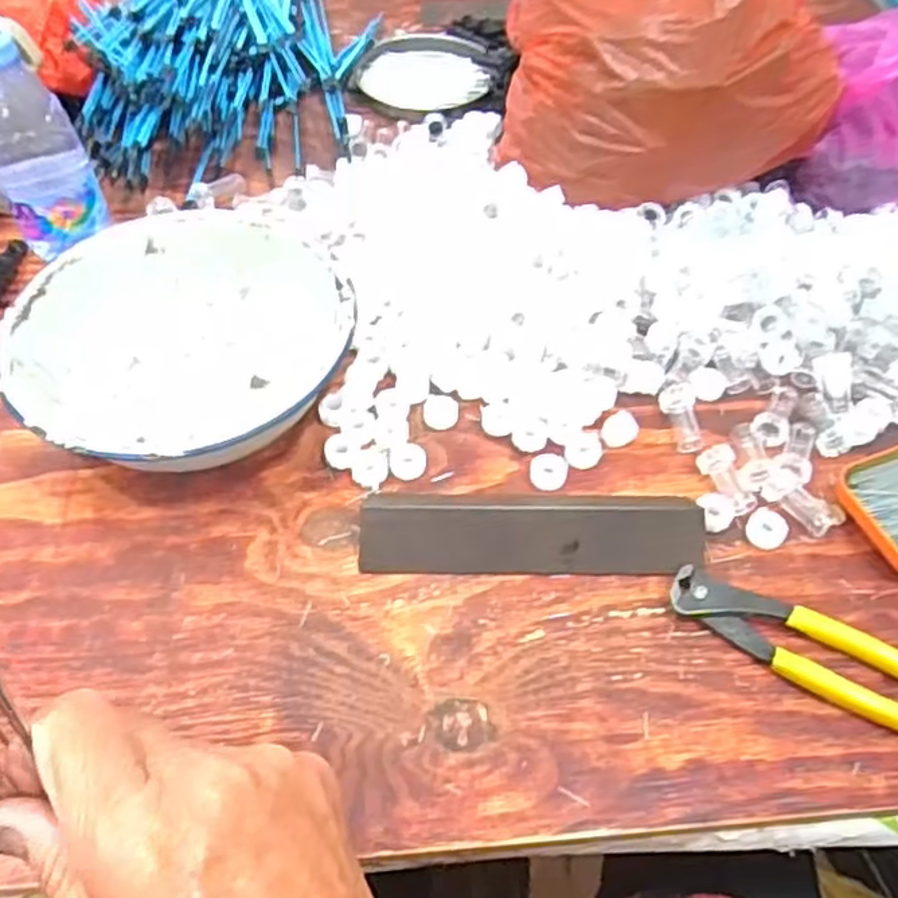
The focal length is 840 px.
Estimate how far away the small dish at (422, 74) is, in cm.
78.9
